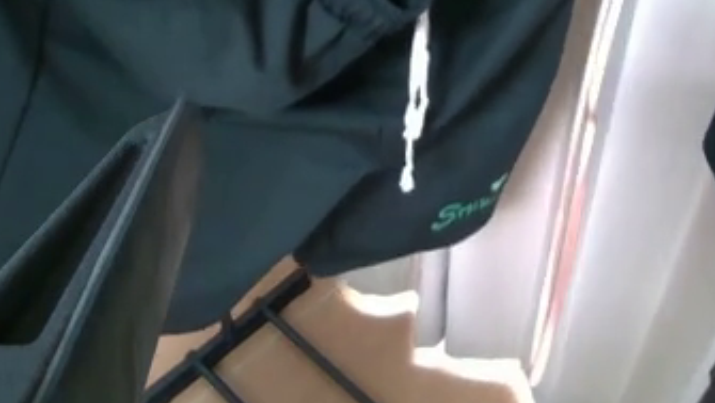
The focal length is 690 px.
Query: distance from camera to point <515, 380>, in millimetres? Return JSON.
Result: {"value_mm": 1327}
Query: For this image, determine the depth of point <526, 382>. Give it in millimetres. Return JSON.
Result: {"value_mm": 1252}
Query: Report the depth value at point <538, 340>. Give it in millimetres. Return JSON.
Result: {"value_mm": 1126}
Query: Compared with point <295, 367>, is point <536, 323> closer to the camera? Return JSON.
Result: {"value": true}
